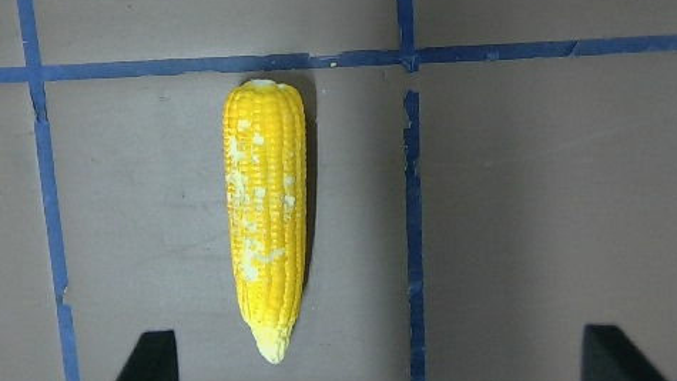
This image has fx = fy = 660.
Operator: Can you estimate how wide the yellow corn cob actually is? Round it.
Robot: 2 inches
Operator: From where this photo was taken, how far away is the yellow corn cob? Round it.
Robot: 15 inches
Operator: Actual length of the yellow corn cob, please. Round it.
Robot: 7 inches
